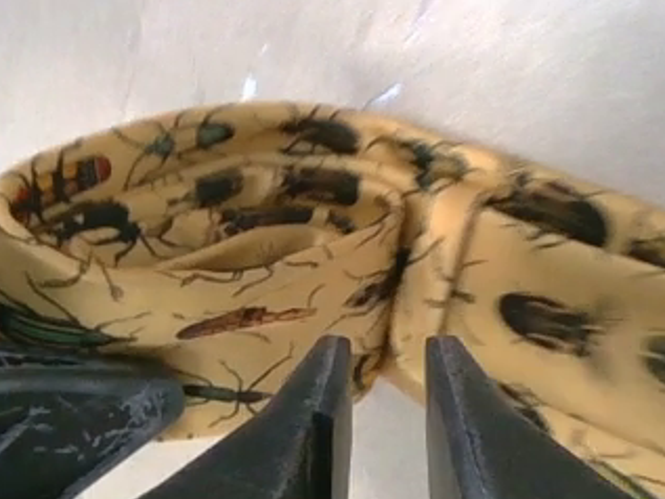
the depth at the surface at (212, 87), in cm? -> 27.0cm
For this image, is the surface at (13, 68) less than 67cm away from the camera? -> yes
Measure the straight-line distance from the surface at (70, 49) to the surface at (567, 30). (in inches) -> 8.2in
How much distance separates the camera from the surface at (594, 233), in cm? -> 17.4cm
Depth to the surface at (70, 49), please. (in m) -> 0.331m
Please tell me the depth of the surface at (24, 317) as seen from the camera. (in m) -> 0.166m
